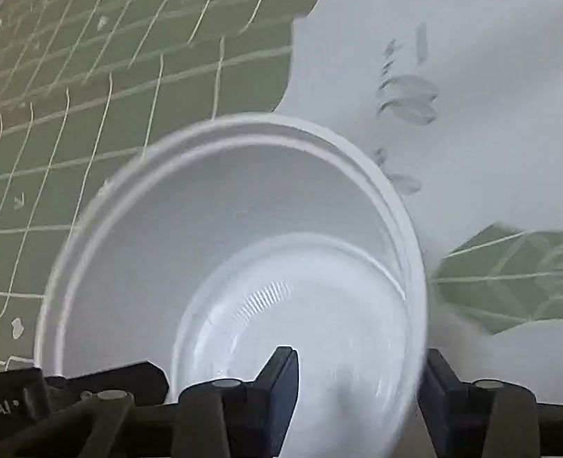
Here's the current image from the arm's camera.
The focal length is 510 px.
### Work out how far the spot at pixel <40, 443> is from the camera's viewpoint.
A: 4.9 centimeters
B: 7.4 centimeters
B

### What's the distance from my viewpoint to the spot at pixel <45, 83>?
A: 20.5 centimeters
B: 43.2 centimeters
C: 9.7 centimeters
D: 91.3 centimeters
B

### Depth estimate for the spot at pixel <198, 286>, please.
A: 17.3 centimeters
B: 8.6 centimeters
A

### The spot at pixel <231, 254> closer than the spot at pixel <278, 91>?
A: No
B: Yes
B

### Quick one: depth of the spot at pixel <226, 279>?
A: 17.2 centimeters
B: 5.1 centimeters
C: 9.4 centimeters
A

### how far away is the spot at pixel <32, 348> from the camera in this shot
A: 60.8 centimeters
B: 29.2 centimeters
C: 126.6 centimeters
B

